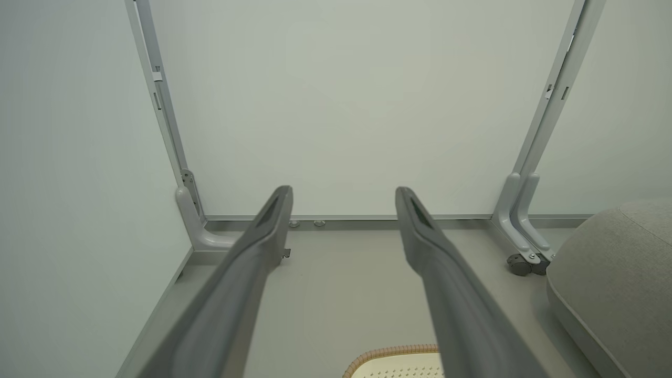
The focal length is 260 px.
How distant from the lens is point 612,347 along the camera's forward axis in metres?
0.425

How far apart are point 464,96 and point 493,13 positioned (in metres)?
0.189

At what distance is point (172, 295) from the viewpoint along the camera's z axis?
645mm

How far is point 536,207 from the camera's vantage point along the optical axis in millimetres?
856

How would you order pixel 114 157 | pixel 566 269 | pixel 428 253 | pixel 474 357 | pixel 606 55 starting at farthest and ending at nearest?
pixel 606 55 > pixel 566 269 > pixel 114 157 > pixel 428 253 > pixel 474 357

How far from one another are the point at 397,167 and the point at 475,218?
0.356 m

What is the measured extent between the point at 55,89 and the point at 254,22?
14.94 inches

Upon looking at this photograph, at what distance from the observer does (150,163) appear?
19.92 inches

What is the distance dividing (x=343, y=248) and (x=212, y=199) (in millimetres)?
422

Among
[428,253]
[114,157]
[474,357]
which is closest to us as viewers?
[474,357]

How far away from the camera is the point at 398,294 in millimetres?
667

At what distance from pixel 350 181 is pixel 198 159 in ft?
1.403

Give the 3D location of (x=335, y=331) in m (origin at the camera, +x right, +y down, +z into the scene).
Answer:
(-0.003, 0.340, 0.584)

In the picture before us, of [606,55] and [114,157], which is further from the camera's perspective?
[606,55]

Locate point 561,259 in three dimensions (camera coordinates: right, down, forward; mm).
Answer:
(495, 171, 550)

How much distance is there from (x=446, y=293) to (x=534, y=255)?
0.862m

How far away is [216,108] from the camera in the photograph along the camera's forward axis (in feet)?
2.086

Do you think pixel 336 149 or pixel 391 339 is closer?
pixel 391 339

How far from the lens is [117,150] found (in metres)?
0.417

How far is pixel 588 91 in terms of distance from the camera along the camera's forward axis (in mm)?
668

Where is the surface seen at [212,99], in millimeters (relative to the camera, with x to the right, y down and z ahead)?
(-301, -201, 624)

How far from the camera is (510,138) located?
2.379 ft

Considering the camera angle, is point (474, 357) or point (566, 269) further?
point (566, 269)
